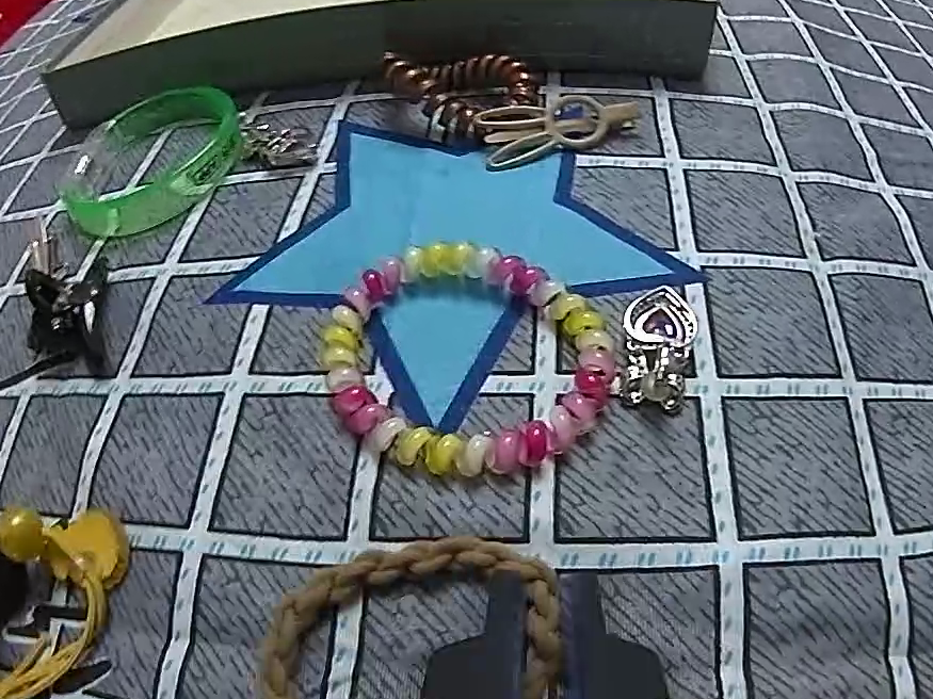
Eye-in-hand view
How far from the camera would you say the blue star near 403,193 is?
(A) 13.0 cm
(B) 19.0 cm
(B)
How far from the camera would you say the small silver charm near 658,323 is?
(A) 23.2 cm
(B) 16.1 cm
(B)
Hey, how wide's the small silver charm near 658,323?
1.6 cm
